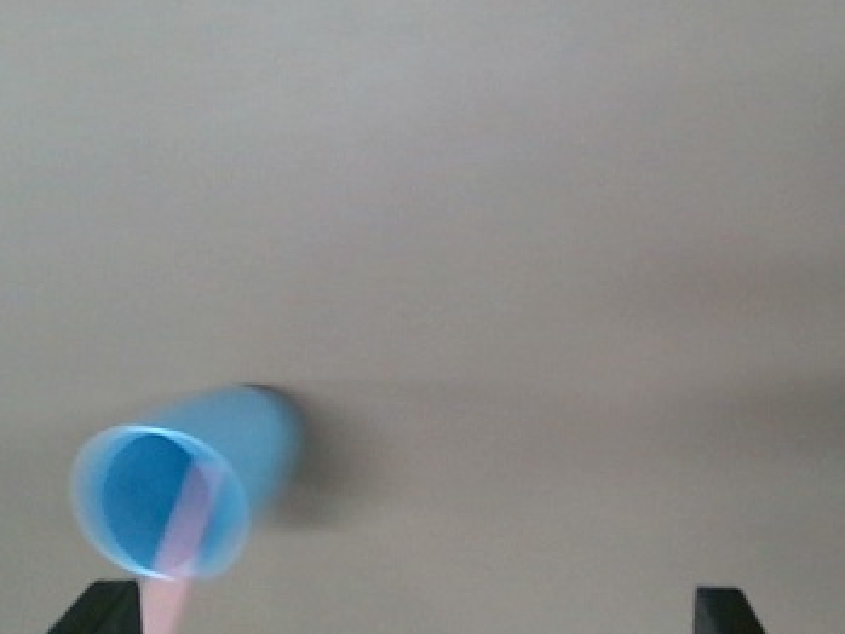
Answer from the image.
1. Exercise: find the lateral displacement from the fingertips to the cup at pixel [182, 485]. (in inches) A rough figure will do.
left: 6 in
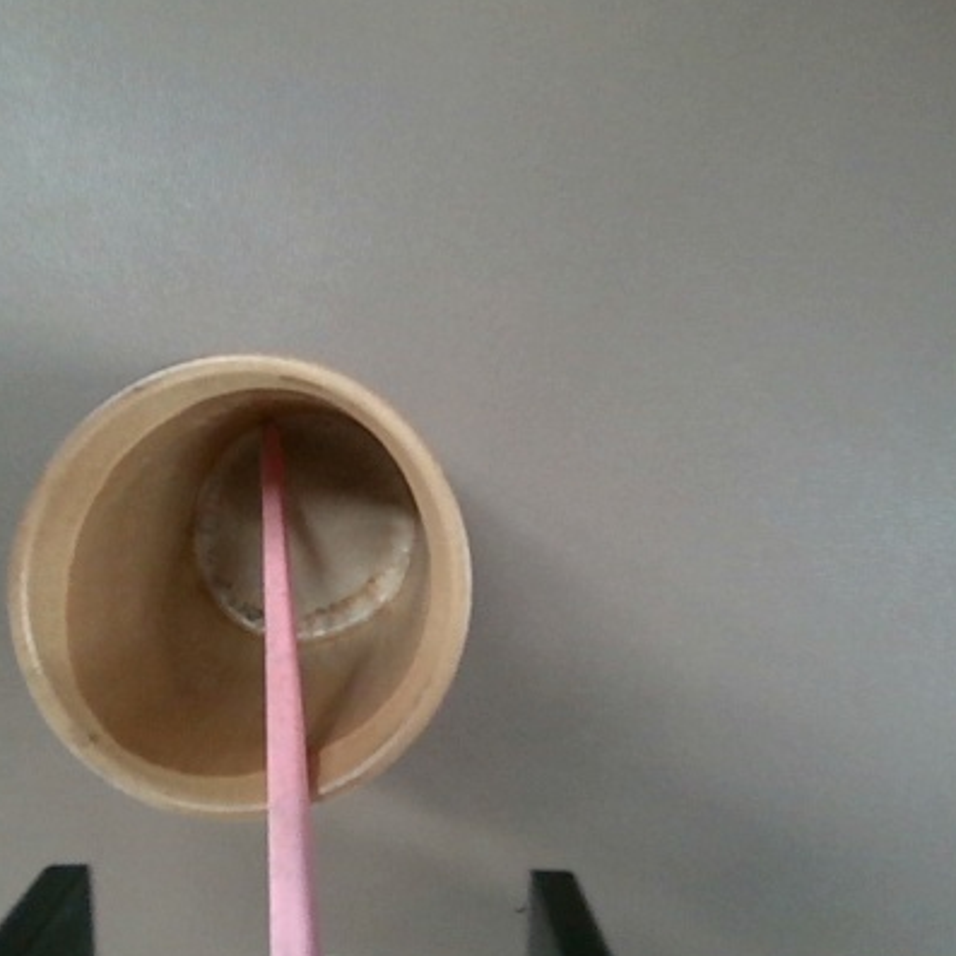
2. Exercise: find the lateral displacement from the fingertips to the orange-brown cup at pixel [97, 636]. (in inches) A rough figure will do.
left: 2 in
